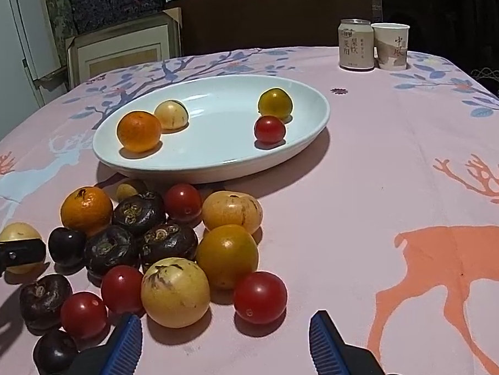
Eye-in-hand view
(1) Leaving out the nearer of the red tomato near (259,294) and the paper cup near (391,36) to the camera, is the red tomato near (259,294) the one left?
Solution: no
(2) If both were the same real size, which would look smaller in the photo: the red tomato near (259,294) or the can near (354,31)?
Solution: the can
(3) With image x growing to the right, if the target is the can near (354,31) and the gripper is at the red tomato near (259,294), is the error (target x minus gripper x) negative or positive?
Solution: positive
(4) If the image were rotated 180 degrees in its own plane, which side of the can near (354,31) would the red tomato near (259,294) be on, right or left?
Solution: right
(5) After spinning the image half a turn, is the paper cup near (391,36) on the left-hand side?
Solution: yes
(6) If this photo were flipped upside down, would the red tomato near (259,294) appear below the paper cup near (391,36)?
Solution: no
